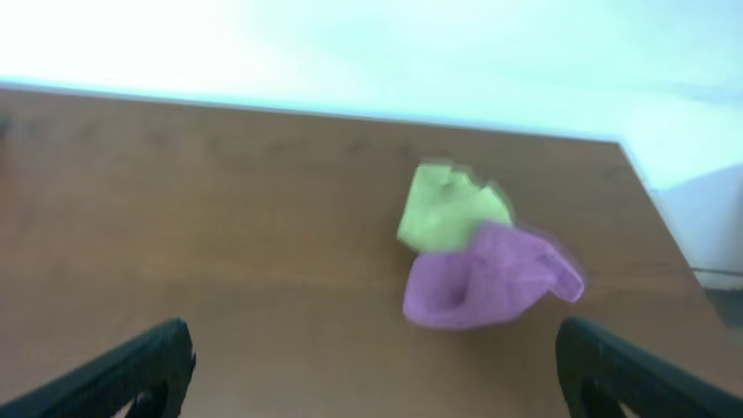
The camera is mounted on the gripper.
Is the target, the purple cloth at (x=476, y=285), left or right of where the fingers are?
Right

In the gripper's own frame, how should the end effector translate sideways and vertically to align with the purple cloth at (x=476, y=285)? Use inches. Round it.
Right by 5 in / down by 9 in

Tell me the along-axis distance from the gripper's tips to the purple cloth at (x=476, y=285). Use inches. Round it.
About 13 in

